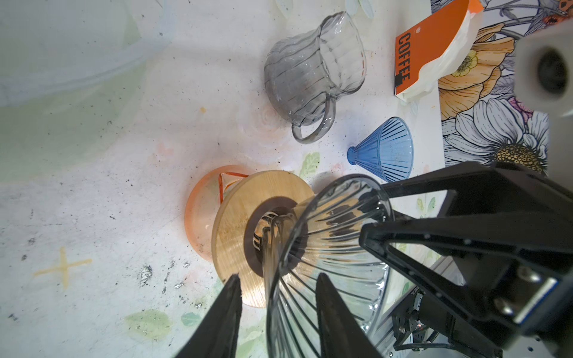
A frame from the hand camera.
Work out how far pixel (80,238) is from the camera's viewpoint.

17.3 cm

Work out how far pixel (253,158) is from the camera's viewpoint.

26.0 cm

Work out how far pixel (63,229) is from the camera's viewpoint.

16.8 cm

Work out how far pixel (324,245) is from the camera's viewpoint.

15.4 cm

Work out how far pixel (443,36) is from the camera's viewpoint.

36.5 cm

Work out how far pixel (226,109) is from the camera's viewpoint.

24.3 cm

